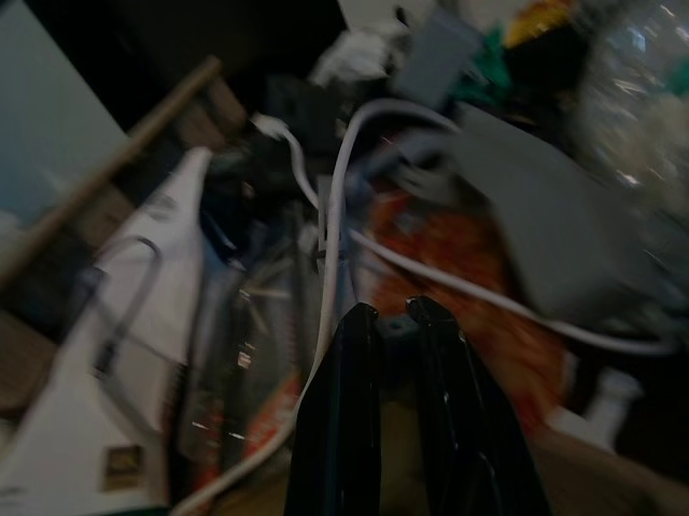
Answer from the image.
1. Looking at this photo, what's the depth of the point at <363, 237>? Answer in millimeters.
Its depth is about 199 millimeters.
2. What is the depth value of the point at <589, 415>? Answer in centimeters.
It's about 16.3 centimeters away.
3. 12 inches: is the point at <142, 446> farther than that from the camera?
no
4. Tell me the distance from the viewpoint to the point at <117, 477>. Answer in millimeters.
That's 156 millimeters.
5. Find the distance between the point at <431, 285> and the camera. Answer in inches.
I'd say 7.2 inches.
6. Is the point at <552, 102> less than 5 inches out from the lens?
no
